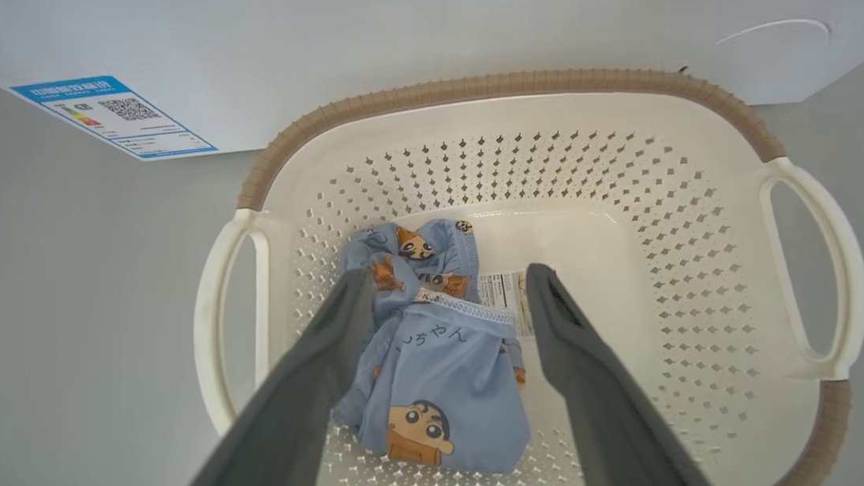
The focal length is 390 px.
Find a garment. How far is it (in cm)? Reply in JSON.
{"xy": [459, 369], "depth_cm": 22.8}
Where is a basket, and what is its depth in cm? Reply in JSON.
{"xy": [608, 170], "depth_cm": 28.7}
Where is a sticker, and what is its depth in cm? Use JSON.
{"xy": [97, 103], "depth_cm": 22.6}
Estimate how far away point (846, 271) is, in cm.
16.9
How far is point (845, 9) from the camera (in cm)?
21.4
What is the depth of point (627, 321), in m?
0.307
